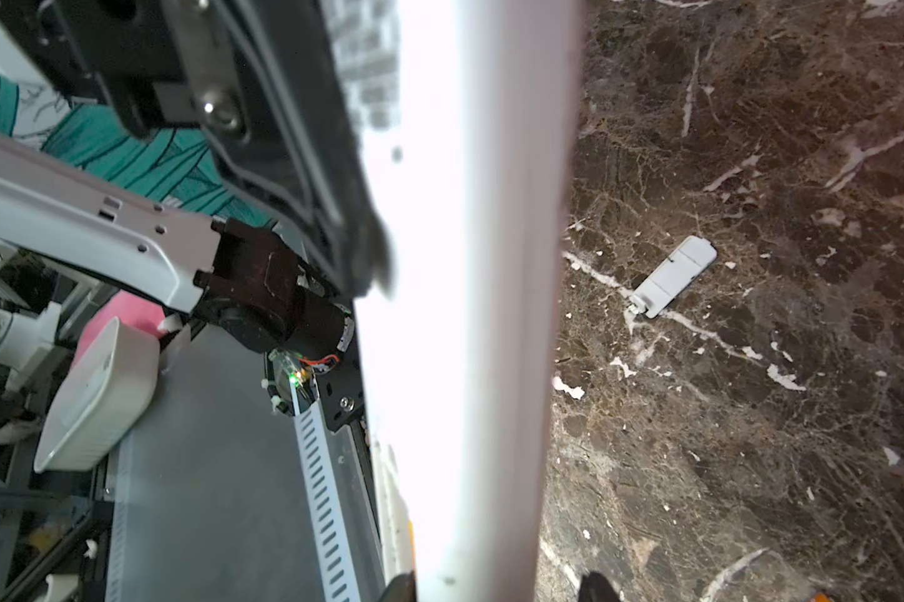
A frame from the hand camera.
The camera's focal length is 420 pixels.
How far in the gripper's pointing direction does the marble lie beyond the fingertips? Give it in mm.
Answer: 242 mm
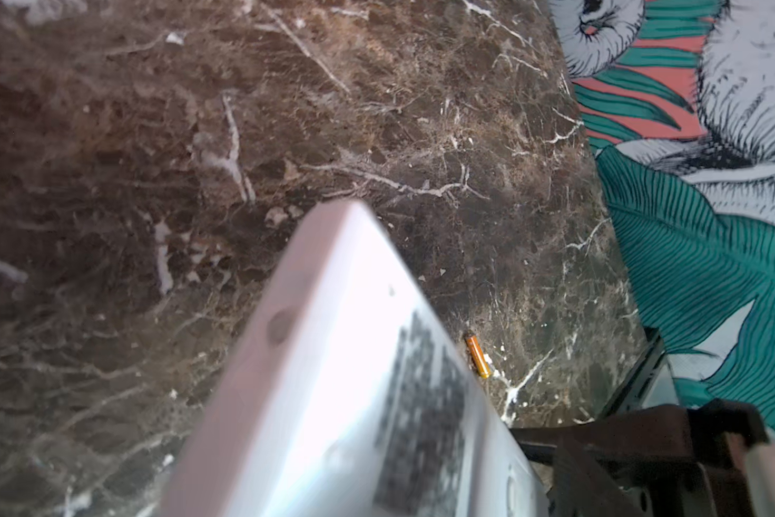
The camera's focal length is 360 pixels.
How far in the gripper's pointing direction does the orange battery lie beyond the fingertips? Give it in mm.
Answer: 223 mm
